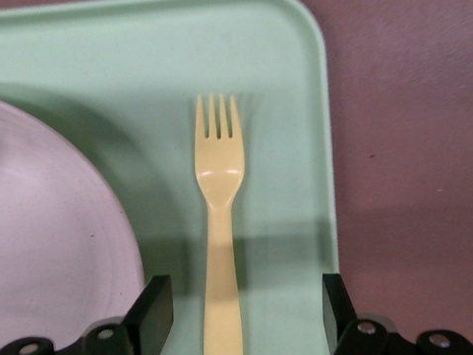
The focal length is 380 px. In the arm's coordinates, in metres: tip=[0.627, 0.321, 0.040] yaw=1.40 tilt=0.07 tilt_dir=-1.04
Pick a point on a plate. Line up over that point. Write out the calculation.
Plate: pixel (47, 260)
Where the gripper would land: (255, 248)
Error right in the picture ≈ -0.115 m
Error up in the picture ≈ -0.005 m
Picture right, in the arm's axes = (cos(yaw), sin(yaw)) = (cos(1.40), sin(1.40)) = (0.170, 0.985)
Picture up, in the arm's axes = (-sin(yaw), cos(yaw)) = (-0.985, 0.170)
Move = error right × picture right + error up × picture up = -0.115 × (0.170, 0.985) + (-0.005) × (-0.985, 0.170) = (-0.015, -0.114) m
Target = tip + move = (0.627, 0.321) + (-0.015, -0.114) = (0.612, 0.207) m
Length of the move = √((-0.015)² + (-0.114)²) = 0.115 m
Lined up before the move (within 0.02 m)? 0.115 ≥ 0.02, so no
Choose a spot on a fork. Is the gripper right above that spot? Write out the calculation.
Fork: pixel (220, 159)
Where the gripper would land: (255, 248)
Error right in the picture ≈ -0.015 m
Error up in the picture ≈ 0.051 m
Picture right, in the arm's axes = (cos(yaw), sin(yaw)) = (cos(1.40), sin(1.40)) = (0.170, 0.985)
Picture up, in the arm's axes = (-sin(yaw), cos(yaw)) = (-0.985, 0.170)
Move = error right × picture right + error up × picture up = -0.015 × (0.170, 0.985) + 0.051 × (-0.985, 0.170) = (-0.053, -0.006) m
Target = tip + move = (0.627, 0.321) + (-0.053, -0.006) = (0.574, 0.315) m
Length of the move = √((-0.053)² + (-0.006)²) = 0.053 m
Lined up (within 0.02 m)? 0.053 ≥ 0.02, so no
